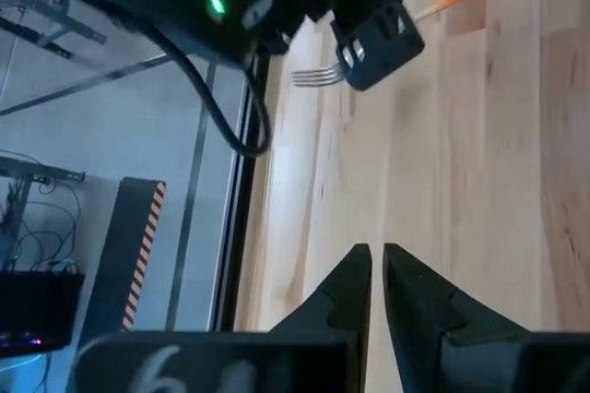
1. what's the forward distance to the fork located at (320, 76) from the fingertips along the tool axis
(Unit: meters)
Still 0.352 meters.
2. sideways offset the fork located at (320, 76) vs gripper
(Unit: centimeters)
I'd say 4.3 centimeters left.
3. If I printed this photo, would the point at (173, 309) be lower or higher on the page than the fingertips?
The point at (173, 309) is lower in the photo.
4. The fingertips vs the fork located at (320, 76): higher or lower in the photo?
In the photo, the fingertips appear lower than the fork located at (320, 76).
